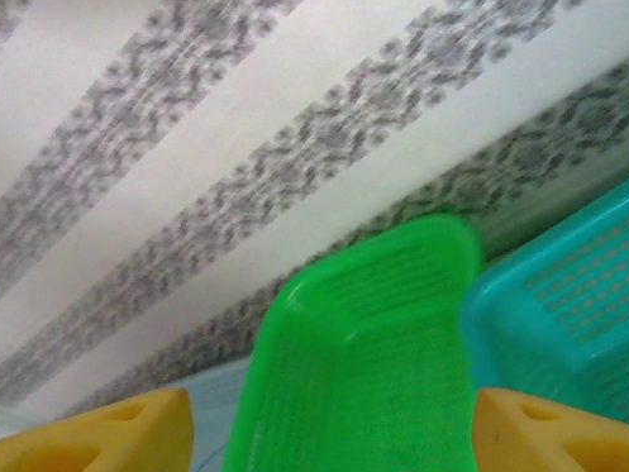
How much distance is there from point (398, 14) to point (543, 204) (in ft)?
0.770

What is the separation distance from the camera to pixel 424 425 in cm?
44.2

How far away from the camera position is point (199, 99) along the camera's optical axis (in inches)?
16.41

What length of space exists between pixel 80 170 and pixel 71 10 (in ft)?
0.512

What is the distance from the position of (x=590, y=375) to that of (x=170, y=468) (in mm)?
365

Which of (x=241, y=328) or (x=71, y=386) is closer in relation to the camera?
(x=241, y=328)

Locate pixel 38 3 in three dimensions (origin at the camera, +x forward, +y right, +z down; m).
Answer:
(0.368, -0.204, -0.173)

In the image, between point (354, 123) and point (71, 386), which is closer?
point (354, 123)

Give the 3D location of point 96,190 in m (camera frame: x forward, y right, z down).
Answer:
(0.495, -0.214, -0.045)

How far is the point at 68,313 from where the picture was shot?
2.112ft

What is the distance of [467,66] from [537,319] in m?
0.199

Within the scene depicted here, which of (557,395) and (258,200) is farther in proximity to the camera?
(258,200)

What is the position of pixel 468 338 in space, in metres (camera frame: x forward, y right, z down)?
(0.336, 0.105, 0.070)

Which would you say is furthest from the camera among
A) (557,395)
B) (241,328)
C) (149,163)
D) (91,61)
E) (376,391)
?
(241,328)

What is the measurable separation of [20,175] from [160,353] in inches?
12.36

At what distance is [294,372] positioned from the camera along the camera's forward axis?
0.531 metres

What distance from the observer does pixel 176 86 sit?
410 mm

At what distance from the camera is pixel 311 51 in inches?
14.99

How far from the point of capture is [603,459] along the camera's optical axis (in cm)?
7.1

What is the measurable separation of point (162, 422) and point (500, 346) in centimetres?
30.0

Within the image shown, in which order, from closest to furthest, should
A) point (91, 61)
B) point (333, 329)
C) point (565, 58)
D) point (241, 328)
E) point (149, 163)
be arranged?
point (565, 58) → point (91, 61) → point (149, 163) → point (333, 329) → point (241, 328)

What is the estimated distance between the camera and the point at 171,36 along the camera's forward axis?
0.380 meters

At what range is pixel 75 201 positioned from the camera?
1.664 feet
